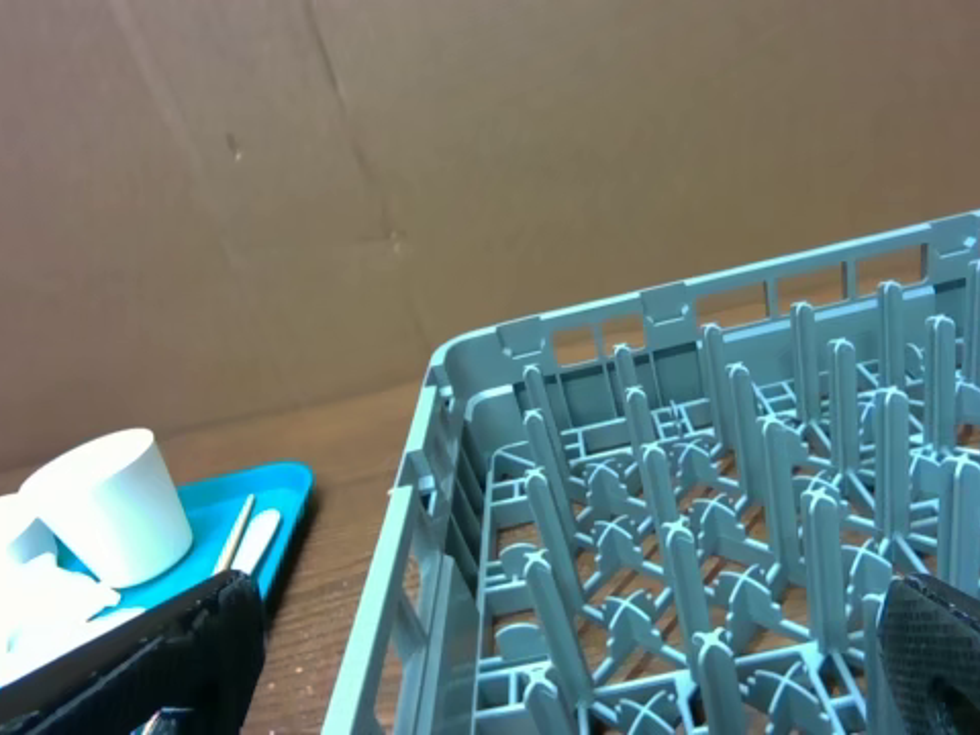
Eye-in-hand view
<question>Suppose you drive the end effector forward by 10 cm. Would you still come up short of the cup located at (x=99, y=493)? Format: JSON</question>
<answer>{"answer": true}</answer>
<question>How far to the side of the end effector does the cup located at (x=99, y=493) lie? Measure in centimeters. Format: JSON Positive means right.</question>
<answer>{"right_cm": -28.2}</answer>
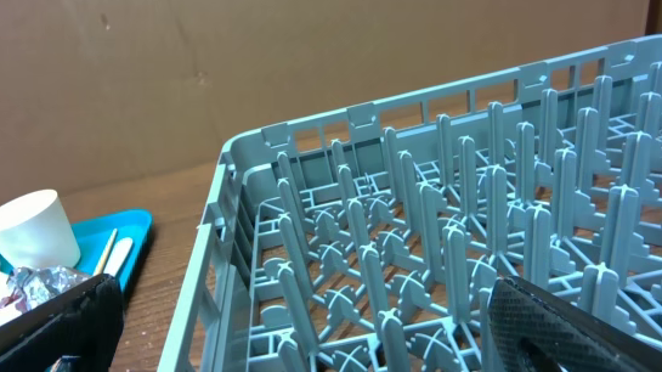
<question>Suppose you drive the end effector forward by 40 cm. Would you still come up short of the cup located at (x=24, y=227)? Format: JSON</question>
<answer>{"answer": false}</answer>
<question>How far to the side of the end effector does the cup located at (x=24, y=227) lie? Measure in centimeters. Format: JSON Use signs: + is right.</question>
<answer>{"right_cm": -28.1}</answer>
